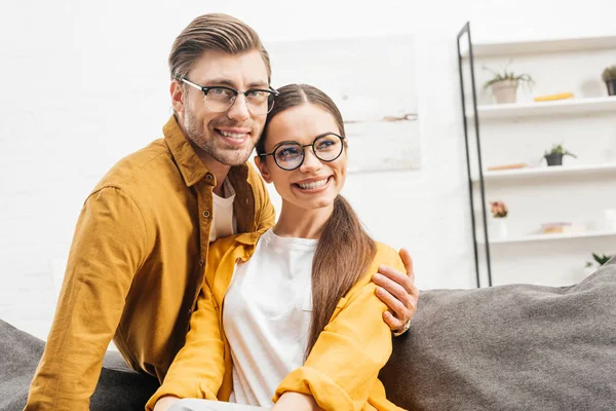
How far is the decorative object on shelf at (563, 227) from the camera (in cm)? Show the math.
Endpoints: (541, 228), (584, 227)
True span: about 27.0 cm
Span in pixels = sqrt((584 - 541)^2 + (228 - 227)^2) = 43 px
Focal length: about 590 px
Distance = focal length * true span / span in pixels = 590 * 27.0 / 43 = 370.5 cm
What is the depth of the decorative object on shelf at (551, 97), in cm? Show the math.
Endpoints: (533, 100), (573, 94)
True span: about 24.8 cm
Span in pixels = sqrt((573 - 533)^2 + (100 - 94)^2) = 40 px
Distance = focal length * true span / span in pixels = 590 * 24.8 / 40 = 365.8 cm
